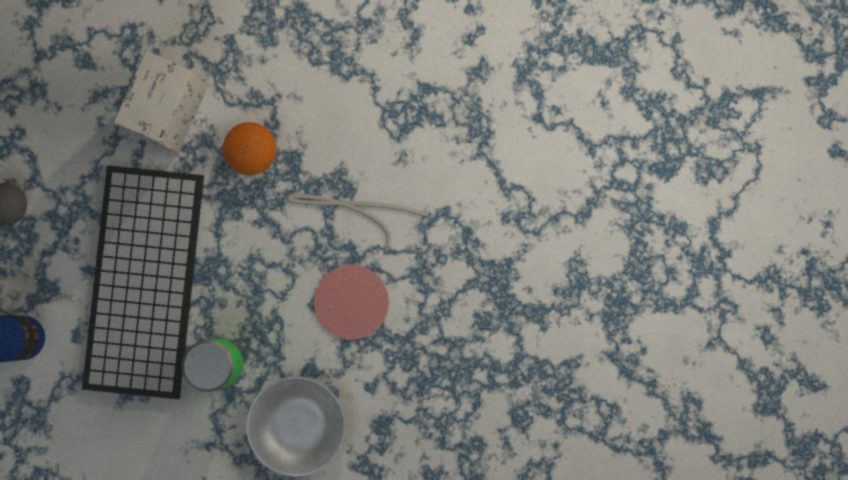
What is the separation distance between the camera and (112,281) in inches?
89.38

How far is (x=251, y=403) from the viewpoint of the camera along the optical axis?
2278 mm

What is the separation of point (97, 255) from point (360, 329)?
1.195 ft

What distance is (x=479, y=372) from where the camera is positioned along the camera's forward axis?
228.0cm

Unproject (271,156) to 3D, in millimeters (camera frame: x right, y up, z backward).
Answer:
(-201, 110, -2246)

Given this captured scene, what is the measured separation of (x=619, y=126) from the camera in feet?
7.531

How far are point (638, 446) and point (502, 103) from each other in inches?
19.45

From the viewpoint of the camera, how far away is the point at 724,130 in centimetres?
229.5

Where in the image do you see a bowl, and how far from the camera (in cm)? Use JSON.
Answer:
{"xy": [296, 426], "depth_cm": 227.3}

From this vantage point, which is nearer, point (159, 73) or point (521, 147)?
point (159, 73)

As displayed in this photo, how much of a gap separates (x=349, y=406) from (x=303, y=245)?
0.224 meters

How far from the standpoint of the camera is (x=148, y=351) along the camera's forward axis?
2.268 m

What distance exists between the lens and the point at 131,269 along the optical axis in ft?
7.447

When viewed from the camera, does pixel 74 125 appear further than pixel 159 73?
Yes

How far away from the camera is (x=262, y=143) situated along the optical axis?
2234mm

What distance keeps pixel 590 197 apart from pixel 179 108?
559mm

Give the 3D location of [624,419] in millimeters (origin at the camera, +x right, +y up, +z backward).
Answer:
(268, -240, -2277)

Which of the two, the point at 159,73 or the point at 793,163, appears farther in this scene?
the point at 793,163
